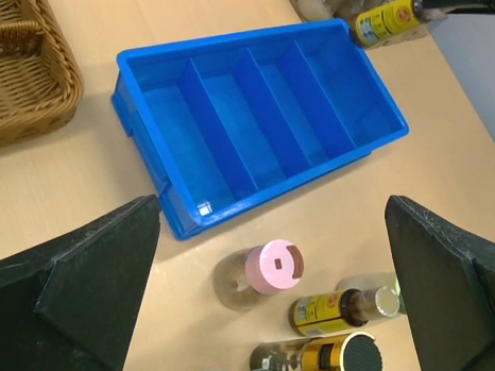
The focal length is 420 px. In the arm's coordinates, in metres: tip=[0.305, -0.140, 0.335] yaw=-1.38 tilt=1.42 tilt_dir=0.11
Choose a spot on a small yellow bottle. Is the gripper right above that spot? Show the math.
Small yellow bottle: at (330, 310)
Where the gripper would land: (132, 320)
Gap right in the image ~ 0.177 m
Gap up in the image ~ 0.009 m
Image right, in the arm's axes = (cos(yaw), sin(yaw)) = (cos(-1.38), sin(-1.38)) = (0.190, -0.982)
Image up, in the arm's axes = (-sin(yaw), cos(yaw)) = (0.982, 0.190)
Move = gap right * image right + gap up * image up = 0.177 * (0.190, -0.982) + 0.009 * (0.982, 0.190) = (0.042, -0.172) m
Goal = tip + move = (0.305, -0.140) + (0.042, -0.172) = (0.347, -0.312) m
Length of the move = sqrt(0.042**2 + (-0.172)**2) = 0.177 m
Lined up (within 0.02 m)? 0.177 >= 0.02, so no
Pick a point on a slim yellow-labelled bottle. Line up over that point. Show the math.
Slim yellow-labelled bottle: at (389, 20)
Where the gripper would land: (132, 320)
Gap right in the image ~ 0.202 m
Gap up in the image ~ 0.312 m
Image right, in the arm's axes = (cos(yaw), sin(yaw)) = (cos(-1.38), sin(-1.38)) = (0.190, -0.982)
Image up, in the arm's axes = (-sin(yaw), cos(yaw)) = (0.982, 0.190)
Move = gap right * image right + gap up * image up = 0.202 * (0.190, -0.982) + 0.312 * (0.982, 0.190) = (0.345, -0.139) m
Goal = tip + move = (0.305, -0.140) + (0.345, -0.139) = (0.650, -0.279) m
Length of the move = sqrt(0.345**2 + (-0.139)**2) = 0.372 m
Lined up before the move (within 0.02 m)? 0.372 >= 0.02, so no
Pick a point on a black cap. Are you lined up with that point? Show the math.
Black cap: at (347, 361)
Where the gripper would land: (132, 320)
Gap right in the image ~ 0.137 m
Gap up in the image ~ -0.042 m
Image right, in the arm's axes = (cos(yaw), sin(yaw)) = (cos(-1.38), sin(-1.38)) = (0.190, -0.982)
Image up, in the arm's axes = (-sin(yaw), cos(yaw)) = (0.982, 0.190)
Move = gap right * image right + gap up * image up = 0.137 * (0.190, -0.982) + (-0.042) * (0.982, 0.190) = (-0.015, -0.143) m
Goal = tip + move = (0.305, -0.140) + (-0.015, -0.143) = (0.290, -0.283) m
Length of the move = sqrt((-0.015)**2 + (-0.143)**2) = 0.144 m
Lined up (within 0.02 m)? 0.144 >= 0.02, so no
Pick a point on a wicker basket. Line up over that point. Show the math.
Wicker basket: at (10, 55)
Where the gripper would land: (132, 320)
Gap right in the image ~ -0.173 m
Gap up in the image ~ 0.253 m
Image right, in the arm's axes = (cos(yaw), sin(yaw)) = (cos(-1.38), sin(-1.38)) = (0.190, -0.982)
Image up, in the arm's axes = (-sin(yaw), cos(yaw)) = (0.982, 0.190)
Move = gap right * image right + gap up * image up = -0.173 * (0.190, -0.982) + 0.253 * (0.982, 0.190) = (0.216, 0.218) m
Goal = tip + move = (0.305, -0.140) + (0.216, 0.218) = (0.521, 0.078) m
Length of the move = sqrt(0.216**2 + 0.218**2) = 0.307 m
Lined up before the move (within 0.02 m)? 0.307 >= 0.02, so no
